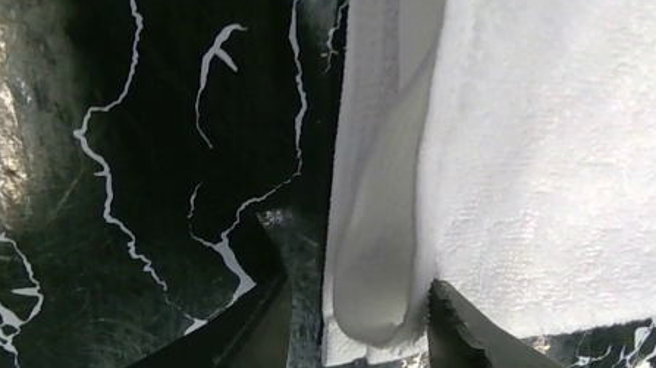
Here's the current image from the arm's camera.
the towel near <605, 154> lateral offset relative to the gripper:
7 cm to the right
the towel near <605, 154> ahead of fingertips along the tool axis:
3 cm
